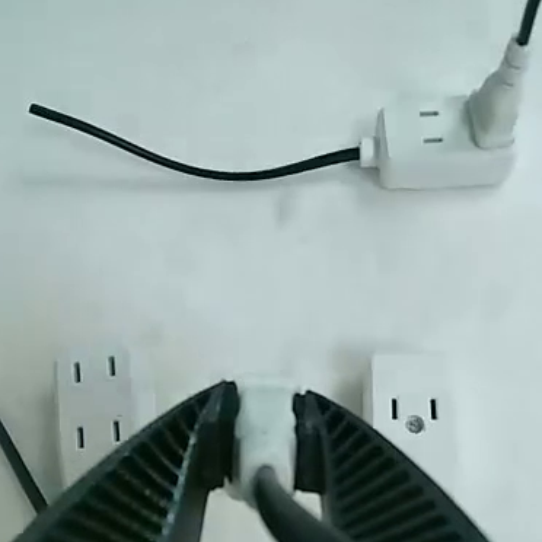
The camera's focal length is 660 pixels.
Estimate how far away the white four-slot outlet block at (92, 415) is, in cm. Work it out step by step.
Physical span ~ 2.6 cm
Edge pixels: (56, 418), (136, 413)
Apparent span = sqrt((136 - 56)**2 + (418 - 413)**2) = 80 px
Depth = focal length * physical span / apparent span = 660 * 2.6 / 80 = 21.4 cm
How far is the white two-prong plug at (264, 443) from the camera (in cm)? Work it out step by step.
Physical span ~ 1.1 cm
Edge pixels: (235, 440), (296, 447)
Apparent span = sqrt((296 - 235)**2 + (447 - 440)**2) = 61 px
Depth = focal length * physical span / apparent span = 660 * 1.1 / 61 = 11.9 cm
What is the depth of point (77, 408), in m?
0.218
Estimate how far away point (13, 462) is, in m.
0.234
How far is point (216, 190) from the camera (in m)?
0.267
